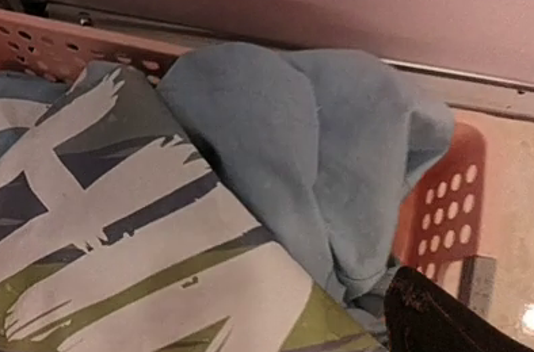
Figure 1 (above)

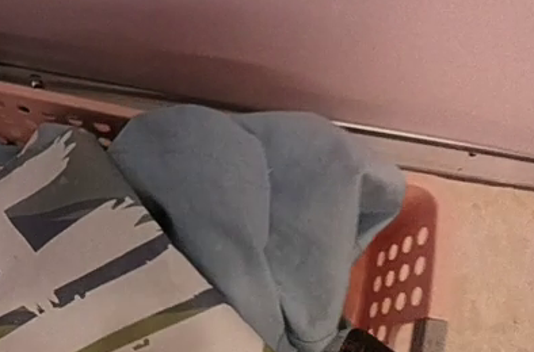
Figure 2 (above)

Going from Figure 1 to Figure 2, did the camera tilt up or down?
Up
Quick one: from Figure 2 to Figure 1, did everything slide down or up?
Up
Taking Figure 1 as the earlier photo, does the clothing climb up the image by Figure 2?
No
